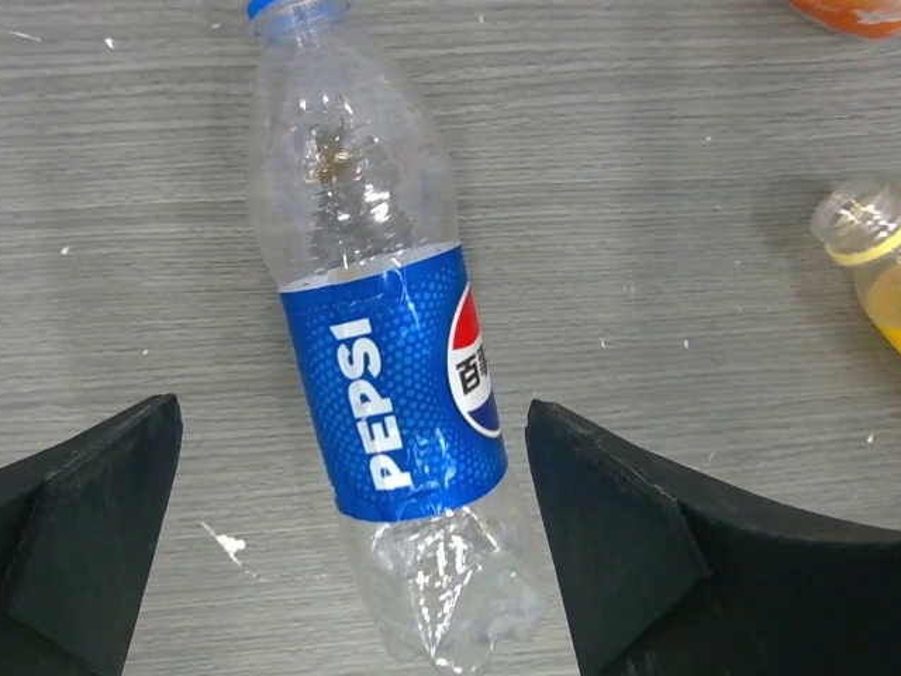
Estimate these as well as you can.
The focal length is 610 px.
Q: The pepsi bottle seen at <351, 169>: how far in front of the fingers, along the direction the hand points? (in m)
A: Approx. 0.068m
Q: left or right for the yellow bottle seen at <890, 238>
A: Right
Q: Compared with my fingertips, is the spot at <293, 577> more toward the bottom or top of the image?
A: Bottom
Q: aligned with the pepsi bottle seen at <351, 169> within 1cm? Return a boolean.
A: False
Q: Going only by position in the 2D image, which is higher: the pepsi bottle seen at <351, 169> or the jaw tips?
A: The pepsi bottle seen at <351, 169>
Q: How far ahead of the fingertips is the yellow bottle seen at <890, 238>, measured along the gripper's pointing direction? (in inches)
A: Approx. 2.8in
